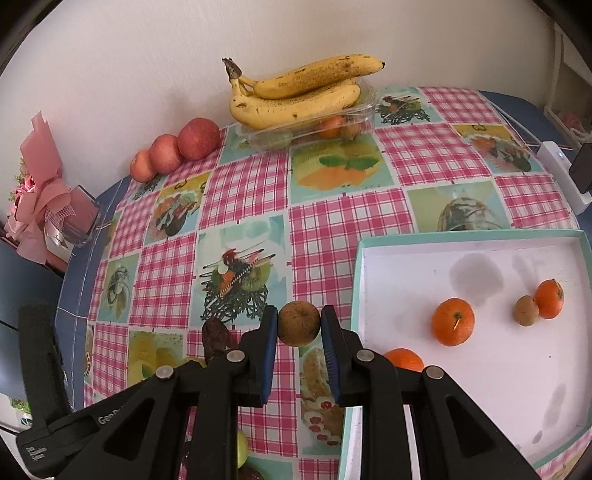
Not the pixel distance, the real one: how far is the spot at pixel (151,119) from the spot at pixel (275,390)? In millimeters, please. approximately 540 mm
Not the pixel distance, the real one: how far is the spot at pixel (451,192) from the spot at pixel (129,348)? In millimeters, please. approximately 448 mm
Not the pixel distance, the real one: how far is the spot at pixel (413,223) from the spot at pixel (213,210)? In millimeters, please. approximately 242 mm
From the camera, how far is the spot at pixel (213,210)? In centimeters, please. approximately 29.4 cm
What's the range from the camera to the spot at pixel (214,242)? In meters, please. approximately 0.268 m
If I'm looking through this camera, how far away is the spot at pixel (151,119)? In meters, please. approximately 0.382 m
